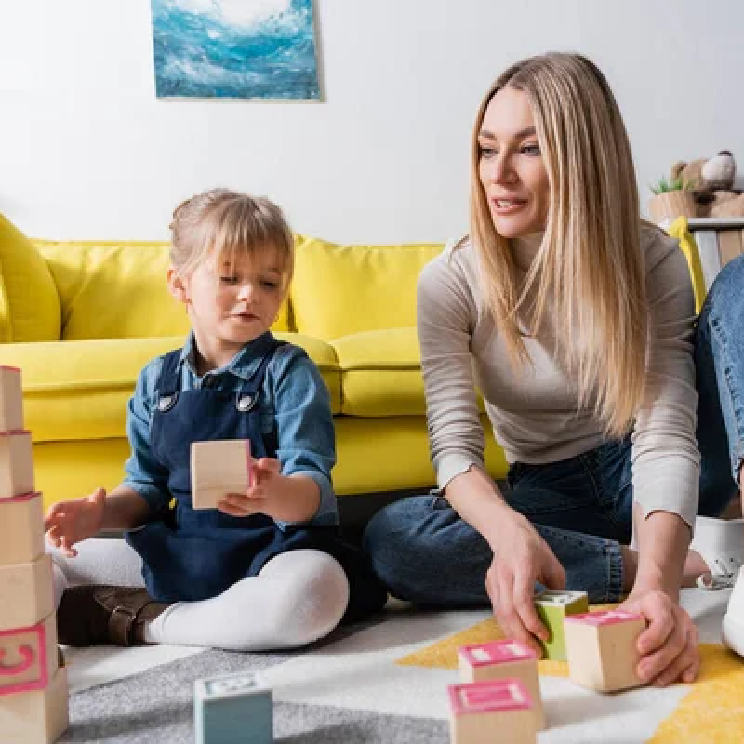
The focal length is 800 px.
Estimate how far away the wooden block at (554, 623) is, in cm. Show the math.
Edges: (561, 590), (561, 662)
Physical span ≈ 6.7 cm
Span in pixels = 662 − 590 = 72 px
Depth = focal length × physical span ÷ span in pixels = 800 × 6.7 ÷ 72 = 74.4 cm
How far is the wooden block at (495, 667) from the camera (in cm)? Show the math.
Edges: (458, 651), (543, 707)
Physical span ≈ 7.6 cm
Span in pixels = √((543 − 458)² + (707 − 651)²) = 102 px
Depth = focal length × physical span ÷ span in pixels = 800 × 7.6 ÷ 102 = 59.6 cm
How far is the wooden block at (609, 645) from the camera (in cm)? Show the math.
Edges: (606, 610), (606, 693)
Physical span ≈ 6.9 cm
Span in pixels = 693 − 610 = 83 px
Depth = focal length × physical span ÷ span in pixels = 800 × 6.9 ÷ 83 = 66.5 cm
